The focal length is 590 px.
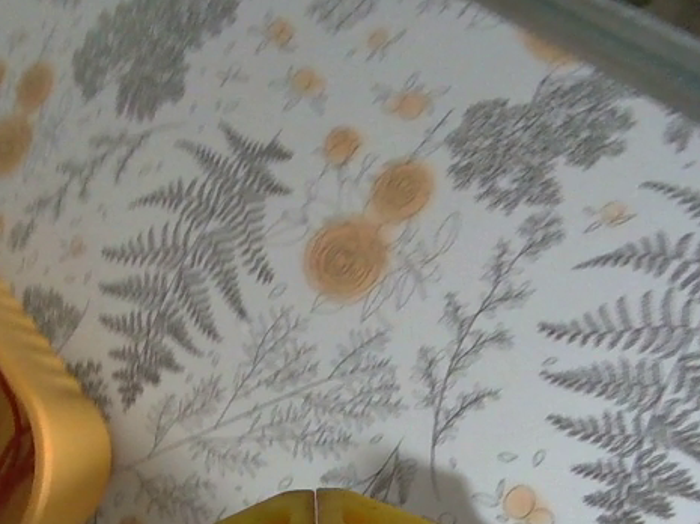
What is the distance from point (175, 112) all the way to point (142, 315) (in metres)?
0.11

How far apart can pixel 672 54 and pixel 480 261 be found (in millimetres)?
118

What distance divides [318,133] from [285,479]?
0.17m

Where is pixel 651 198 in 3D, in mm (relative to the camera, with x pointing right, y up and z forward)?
(122, 26, 249)

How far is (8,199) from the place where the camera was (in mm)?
346

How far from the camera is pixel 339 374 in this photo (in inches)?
10.47

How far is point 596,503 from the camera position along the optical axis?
22.7 centimetres

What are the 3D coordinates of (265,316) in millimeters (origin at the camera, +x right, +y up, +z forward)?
(-41, -27, 282)

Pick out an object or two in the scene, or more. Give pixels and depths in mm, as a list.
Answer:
- orange bin (50, 405): 243 mm

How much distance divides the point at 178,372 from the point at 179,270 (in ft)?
0.17

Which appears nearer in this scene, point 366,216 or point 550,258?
point 550,258

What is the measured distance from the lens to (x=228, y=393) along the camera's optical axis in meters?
0.28

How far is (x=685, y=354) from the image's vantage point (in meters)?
0.23

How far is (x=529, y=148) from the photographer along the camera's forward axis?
0.27m

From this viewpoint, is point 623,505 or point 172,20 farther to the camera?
point 172,20

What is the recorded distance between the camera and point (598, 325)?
242mm

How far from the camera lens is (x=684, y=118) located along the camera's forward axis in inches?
9.97

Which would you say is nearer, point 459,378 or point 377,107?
point 459,378
